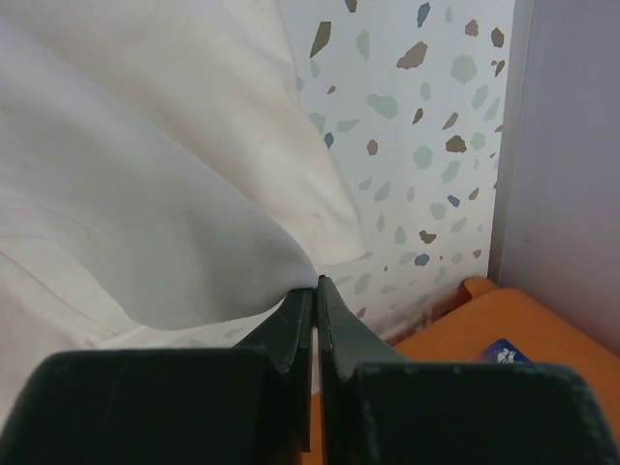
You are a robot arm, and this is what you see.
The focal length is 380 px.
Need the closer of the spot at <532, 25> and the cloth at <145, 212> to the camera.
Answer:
The cloth at <145, 212>
